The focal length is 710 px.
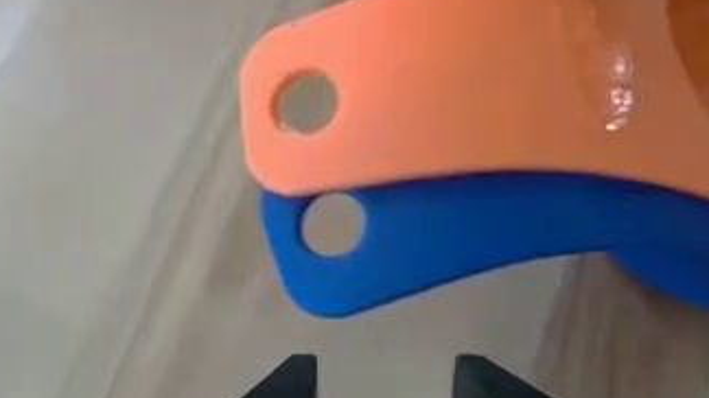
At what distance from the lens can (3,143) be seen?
0.16 metres

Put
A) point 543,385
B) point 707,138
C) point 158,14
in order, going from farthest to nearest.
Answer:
point 158,14 > point 543,385 > point 707,138

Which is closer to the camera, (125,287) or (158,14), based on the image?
(125,287)

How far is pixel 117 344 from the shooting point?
14.4 cm

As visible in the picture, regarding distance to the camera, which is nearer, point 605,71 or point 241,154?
point 605,71

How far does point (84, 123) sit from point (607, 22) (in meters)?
0.11

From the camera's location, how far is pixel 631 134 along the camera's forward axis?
101 millimetres

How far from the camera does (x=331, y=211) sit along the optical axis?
0.511 ft

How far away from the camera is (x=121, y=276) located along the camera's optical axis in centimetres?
14.9

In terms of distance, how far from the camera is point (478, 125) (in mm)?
105

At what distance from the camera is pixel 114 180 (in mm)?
156

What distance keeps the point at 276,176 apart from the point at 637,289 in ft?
0.29

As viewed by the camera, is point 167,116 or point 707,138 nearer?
point 707,138

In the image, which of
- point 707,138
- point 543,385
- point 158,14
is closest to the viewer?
point 707,138

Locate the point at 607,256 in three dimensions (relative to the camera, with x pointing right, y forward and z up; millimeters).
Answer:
(55, 155, -13)

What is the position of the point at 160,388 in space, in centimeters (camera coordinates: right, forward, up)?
(-4.0, 14.2, -3.9)

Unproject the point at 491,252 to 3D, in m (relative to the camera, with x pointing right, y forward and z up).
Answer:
(0.020, 0.104, -0.008)

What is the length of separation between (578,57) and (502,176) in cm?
2.0

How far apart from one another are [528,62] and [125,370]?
9.8 cm

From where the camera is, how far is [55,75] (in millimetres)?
163

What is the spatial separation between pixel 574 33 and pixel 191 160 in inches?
3.43

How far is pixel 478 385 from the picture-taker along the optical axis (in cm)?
9.2
